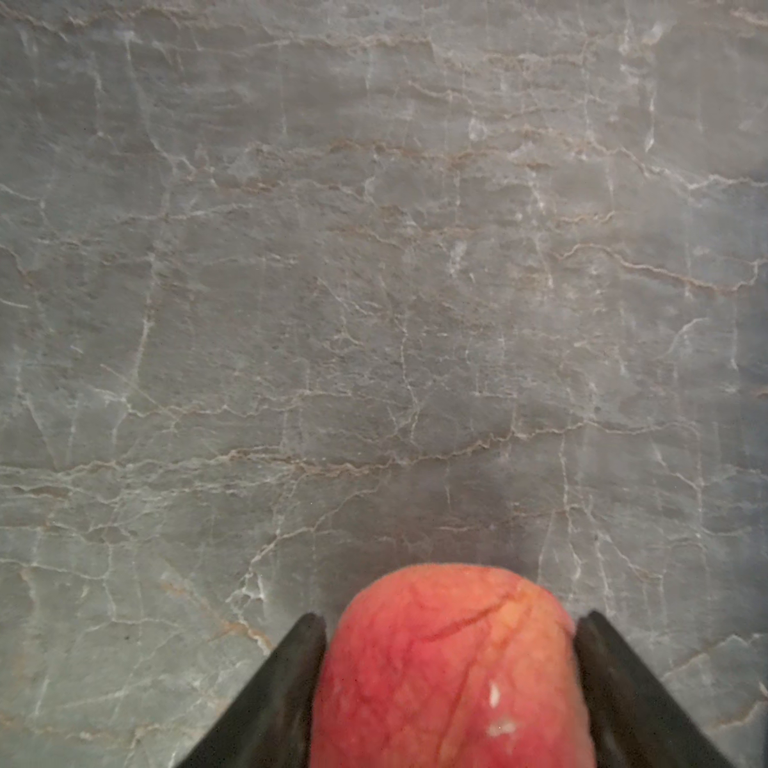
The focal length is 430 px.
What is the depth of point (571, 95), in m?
0.14
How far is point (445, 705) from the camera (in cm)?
7.4
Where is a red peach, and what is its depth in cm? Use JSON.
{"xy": [449, 678], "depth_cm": 7.7}
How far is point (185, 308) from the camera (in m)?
0.12
